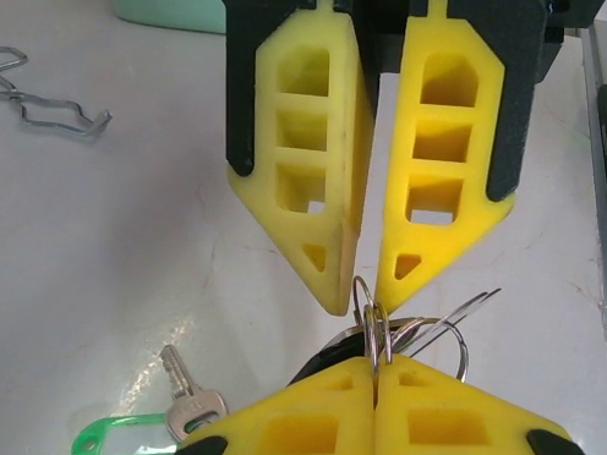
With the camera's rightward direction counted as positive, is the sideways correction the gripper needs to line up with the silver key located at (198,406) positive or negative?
Negative.

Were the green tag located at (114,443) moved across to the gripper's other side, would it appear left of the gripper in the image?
No.

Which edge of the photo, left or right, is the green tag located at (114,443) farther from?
Right.

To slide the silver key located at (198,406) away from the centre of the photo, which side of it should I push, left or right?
Right.

